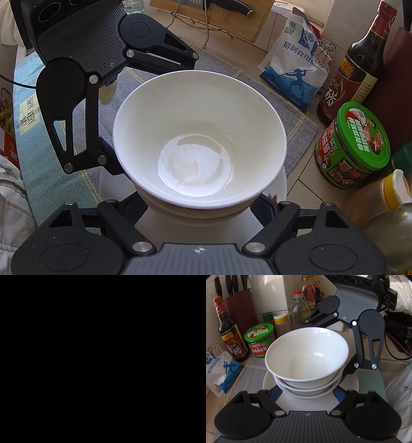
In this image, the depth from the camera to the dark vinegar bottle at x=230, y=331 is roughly 210 millimetres.
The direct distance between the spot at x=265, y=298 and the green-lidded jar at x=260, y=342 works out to 187 millimetres.
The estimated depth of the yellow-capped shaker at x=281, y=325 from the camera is 302 millimetres.
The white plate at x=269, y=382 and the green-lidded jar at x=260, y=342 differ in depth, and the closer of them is the white plate.
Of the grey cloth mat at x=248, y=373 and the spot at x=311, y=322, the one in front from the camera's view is the spot at x=311, y=322.
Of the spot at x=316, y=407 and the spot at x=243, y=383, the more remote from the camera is the spot at x=243, y=383.
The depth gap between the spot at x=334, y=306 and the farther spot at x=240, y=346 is 111 millimetres.
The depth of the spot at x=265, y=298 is 281 millimetres.
